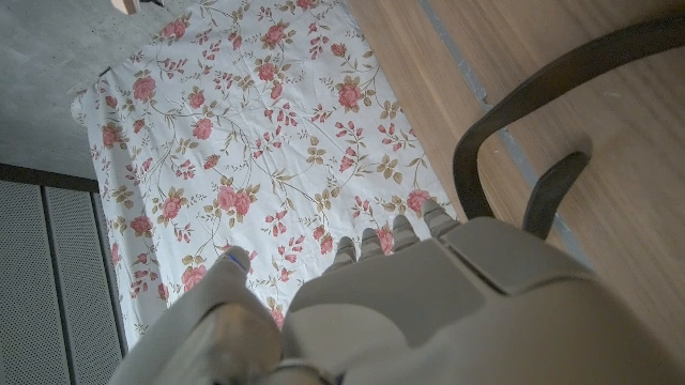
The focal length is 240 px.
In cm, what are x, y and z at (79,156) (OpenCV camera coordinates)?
(-130.6, -19.5, 121.1)

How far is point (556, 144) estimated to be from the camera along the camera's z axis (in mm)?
193

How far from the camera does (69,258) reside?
114.2 centimetres

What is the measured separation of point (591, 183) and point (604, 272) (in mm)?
81

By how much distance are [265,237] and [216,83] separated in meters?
0.439

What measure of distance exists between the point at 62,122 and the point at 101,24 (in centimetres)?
51.2

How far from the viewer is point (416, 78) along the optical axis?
15.58 inches

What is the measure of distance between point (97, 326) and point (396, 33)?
1.637 metres

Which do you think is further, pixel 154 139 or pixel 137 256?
pixel 154 139

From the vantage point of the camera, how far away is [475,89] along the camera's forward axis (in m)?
0.261

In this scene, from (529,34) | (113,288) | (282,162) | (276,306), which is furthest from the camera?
(113,288)

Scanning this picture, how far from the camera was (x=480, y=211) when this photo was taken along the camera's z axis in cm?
34.3

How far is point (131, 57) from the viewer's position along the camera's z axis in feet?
2.552

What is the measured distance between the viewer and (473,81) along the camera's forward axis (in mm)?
259

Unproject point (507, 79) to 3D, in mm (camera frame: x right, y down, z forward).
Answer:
(151, -97, 212)

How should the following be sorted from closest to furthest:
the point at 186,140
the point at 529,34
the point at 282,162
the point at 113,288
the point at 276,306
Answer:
1. the point at 529,34
2. the point at 276,306
3. the point at 282,162
4. the point at 186,140
5. the point at 113,288

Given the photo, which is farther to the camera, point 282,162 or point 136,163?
point 136,163

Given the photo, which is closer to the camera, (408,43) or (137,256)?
(408,43)

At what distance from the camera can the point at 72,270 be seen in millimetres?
1134

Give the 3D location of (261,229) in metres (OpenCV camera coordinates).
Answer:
(-0.180, 0.068, 0.570)

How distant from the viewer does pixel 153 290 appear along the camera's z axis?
2.012 feet

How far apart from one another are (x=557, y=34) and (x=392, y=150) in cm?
38.4

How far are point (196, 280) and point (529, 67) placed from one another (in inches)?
26.85
